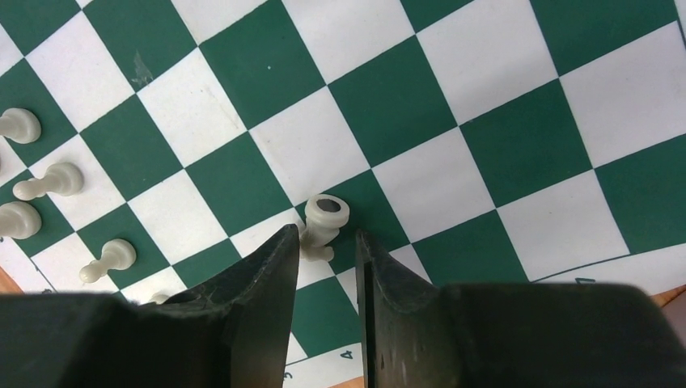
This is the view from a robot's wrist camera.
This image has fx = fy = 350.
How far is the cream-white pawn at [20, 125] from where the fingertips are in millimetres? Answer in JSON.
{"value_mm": 144}
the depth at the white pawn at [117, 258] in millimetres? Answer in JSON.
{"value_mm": 166}
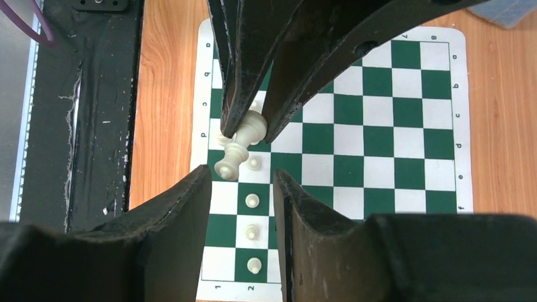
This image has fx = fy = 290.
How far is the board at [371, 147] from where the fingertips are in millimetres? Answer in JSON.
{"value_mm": 246}
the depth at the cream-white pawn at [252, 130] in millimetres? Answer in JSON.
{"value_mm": 150}
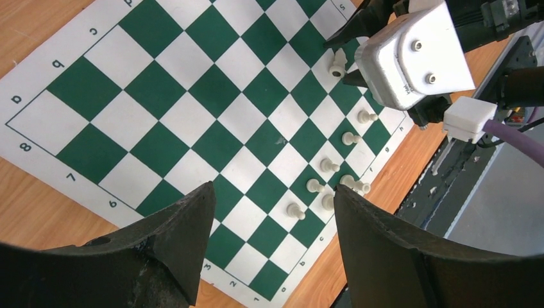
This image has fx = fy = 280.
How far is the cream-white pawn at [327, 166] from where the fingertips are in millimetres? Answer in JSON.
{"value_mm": 182}
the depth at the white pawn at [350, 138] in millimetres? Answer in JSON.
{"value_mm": 330}
